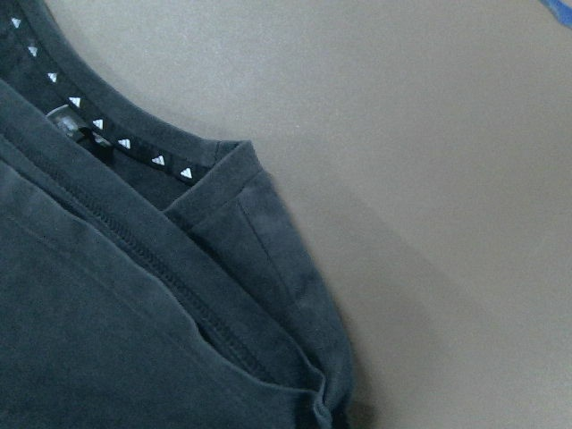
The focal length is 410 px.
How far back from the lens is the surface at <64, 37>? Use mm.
About 226 millimetres
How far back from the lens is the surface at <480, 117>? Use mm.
About 201 millimetres
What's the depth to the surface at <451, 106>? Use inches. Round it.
About 8 inches
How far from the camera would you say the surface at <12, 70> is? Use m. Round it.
About 0.23 metres
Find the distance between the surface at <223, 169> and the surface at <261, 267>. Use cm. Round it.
About 5 centimetres
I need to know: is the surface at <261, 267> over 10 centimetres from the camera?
Yes
